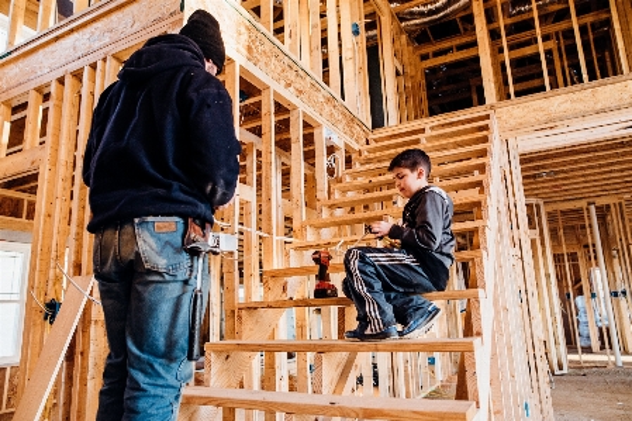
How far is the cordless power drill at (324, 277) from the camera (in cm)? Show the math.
Endpoints: (321, 249), (325, 298)
True span ≈ 31.0 cm
Apparent span = √((325 - 321)² + (298 - 249)²) = 49 px
Focal length ≈ 440 px
Distance = focal length × true span / apparent span = 440 × 31.0 / 49 = 278.4 cm
